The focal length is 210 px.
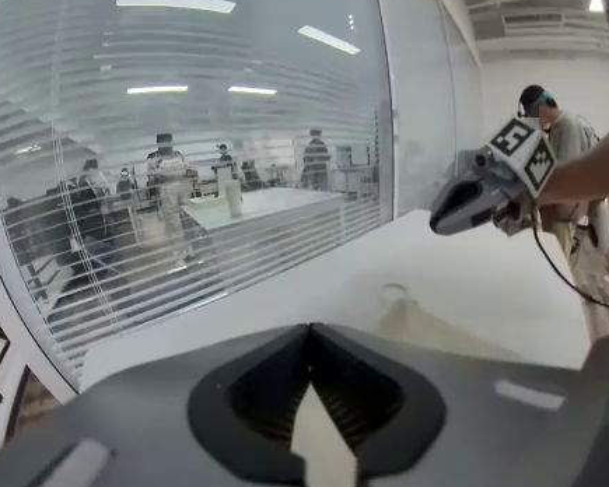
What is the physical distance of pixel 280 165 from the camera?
0.438m

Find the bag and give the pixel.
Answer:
(441, 323)

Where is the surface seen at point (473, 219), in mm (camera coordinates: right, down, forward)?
(223, -28, 234)

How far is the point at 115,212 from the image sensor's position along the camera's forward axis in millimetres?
265

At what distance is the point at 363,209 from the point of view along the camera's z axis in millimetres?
656

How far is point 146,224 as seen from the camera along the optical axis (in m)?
0.299

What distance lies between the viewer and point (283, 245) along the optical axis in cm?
47.4

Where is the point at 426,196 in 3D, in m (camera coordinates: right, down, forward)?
(0.618, -0.230, 0.968)

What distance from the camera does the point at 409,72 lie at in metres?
0.680

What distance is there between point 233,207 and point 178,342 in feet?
0.829

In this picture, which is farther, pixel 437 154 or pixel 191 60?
pixel 437 154

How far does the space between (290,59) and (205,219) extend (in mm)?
409

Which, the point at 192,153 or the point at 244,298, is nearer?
the point at 192,153

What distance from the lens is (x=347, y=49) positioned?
1.535ft

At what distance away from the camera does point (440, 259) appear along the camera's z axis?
46.3 centimetres

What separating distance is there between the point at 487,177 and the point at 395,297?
24.2 cm

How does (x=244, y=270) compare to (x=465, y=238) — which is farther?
(x=465, y=238)

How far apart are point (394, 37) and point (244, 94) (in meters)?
0.739
